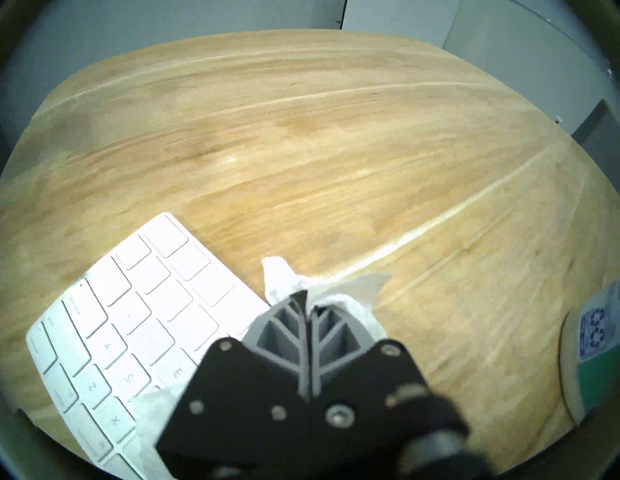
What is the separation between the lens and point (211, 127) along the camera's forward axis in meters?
0.201

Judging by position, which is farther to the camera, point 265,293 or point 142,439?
point 265,293

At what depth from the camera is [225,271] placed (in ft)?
0.387

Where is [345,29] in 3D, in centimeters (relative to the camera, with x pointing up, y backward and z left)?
(136.0, -137.3, -25.6)

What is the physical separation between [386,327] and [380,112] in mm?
234

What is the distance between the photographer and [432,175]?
202mm

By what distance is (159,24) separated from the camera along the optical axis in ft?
3.361

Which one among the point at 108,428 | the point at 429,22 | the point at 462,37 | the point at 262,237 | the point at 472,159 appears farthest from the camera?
the point at 462,37

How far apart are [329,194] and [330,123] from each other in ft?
0.324

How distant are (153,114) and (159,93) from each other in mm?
47

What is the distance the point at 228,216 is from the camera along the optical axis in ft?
0.490

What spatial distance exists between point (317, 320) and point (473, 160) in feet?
0.821

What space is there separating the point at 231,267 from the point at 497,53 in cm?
261.4

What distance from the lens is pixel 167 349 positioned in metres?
0.096

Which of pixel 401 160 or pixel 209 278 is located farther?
pixel 401 160

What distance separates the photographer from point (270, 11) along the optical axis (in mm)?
1256

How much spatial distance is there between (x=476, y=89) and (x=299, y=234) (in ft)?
1.630

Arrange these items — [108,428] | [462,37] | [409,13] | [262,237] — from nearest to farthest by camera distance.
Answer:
[108,428]
[262,237]
[409,13]
[462,37]

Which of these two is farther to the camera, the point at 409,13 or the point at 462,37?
the point at 462,37

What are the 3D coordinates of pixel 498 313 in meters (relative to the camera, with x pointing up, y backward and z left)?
(-0.051, -0.133, -0.123)

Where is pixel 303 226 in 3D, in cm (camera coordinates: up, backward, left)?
(0.6, -15.2, 0.2)

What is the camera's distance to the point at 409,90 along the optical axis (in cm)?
31.1

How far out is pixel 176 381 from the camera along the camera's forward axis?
8.9 centimetres
